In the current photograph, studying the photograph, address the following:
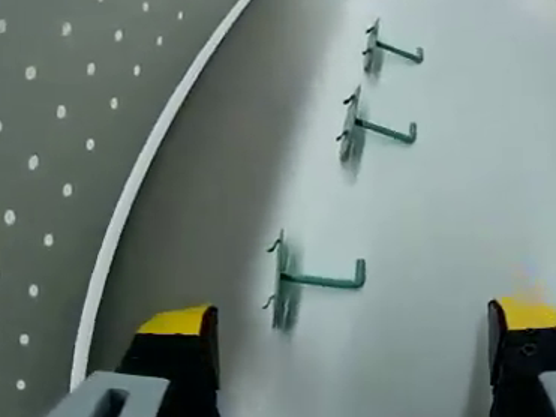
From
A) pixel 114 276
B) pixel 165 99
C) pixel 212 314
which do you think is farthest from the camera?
pixel 165 99

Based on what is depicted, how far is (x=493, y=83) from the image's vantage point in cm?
17.6

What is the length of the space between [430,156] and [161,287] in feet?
0.544

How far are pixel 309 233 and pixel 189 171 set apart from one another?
0.262 feet

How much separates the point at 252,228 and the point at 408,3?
0.236 m

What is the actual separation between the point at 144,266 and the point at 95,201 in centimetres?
4.3

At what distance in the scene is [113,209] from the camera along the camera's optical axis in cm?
16.9

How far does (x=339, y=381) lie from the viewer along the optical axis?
129mm

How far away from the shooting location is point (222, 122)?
194 millimetres

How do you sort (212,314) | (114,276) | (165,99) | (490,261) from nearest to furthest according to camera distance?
(212,314)
(490,261)
(114,276)
(165,99)

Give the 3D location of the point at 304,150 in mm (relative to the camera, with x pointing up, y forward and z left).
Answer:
(32, 177, -15)

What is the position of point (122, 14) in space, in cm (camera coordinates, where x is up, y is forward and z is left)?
(9.3, 12.8, 8.8)

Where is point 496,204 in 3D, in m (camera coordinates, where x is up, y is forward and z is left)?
(-0.002, 0.145, -0.119)

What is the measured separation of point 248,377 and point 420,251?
0.105 m

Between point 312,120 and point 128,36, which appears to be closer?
point 128,36

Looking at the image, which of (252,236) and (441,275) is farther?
(252,236)

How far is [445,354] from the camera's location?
0.123 m

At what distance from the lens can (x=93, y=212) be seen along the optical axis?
0.153m

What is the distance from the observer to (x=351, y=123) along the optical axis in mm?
162

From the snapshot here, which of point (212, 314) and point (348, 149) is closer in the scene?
point (212, 314)

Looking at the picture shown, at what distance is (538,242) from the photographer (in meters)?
0.131

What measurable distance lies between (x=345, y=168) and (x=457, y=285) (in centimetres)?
8.6

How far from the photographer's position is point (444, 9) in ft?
0.705
